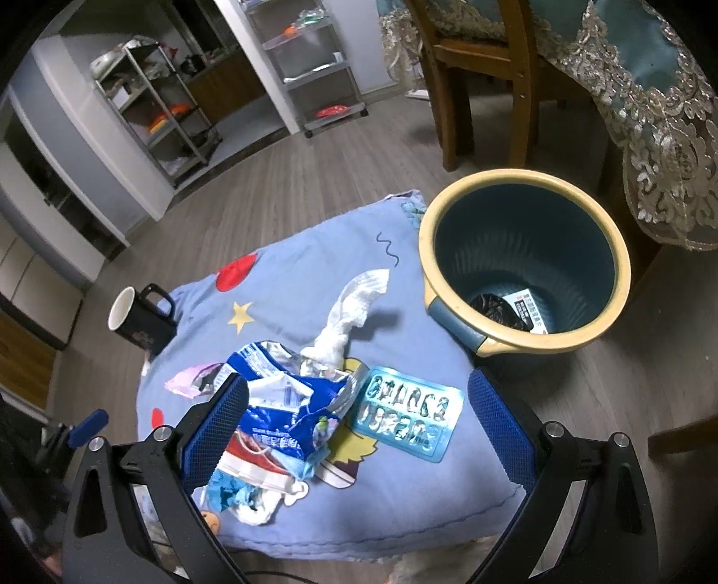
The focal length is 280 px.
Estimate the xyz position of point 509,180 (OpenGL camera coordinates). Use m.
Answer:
(0.204, 0.158, -0.314)

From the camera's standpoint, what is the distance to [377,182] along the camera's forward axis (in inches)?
32.33

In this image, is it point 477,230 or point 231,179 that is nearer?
point 477,230

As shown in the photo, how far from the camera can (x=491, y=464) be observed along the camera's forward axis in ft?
0.601

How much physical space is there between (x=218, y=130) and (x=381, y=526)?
3.446 metres

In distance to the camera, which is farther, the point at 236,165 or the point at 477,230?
the point at 236,165

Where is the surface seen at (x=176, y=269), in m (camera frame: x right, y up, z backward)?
(-0.789, 0.116, -1.001)

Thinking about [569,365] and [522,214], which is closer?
[522,214]

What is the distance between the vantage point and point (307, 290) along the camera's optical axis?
351 millimetres

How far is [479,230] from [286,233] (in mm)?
614

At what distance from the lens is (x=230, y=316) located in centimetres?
37.4

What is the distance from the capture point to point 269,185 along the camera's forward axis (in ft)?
3.487

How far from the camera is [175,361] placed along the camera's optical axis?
0.367m

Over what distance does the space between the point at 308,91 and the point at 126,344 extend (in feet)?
4.962

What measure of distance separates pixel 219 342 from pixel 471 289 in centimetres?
42.7

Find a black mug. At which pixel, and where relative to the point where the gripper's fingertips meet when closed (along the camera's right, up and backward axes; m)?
[142,319], offset (-0.342, 0.001, -0.204)

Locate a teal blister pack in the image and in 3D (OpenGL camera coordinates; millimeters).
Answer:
(409, 413), at (43, -102, -224)

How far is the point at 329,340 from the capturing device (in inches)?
10.60

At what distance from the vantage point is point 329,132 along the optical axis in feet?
3.865

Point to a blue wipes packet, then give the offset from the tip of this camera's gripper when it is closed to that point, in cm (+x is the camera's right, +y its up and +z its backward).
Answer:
(287, 409), offset (-6.5, -6.3, -9.7)

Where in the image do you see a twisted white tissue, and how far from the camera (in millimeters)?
(350, 315), 263 millimeters
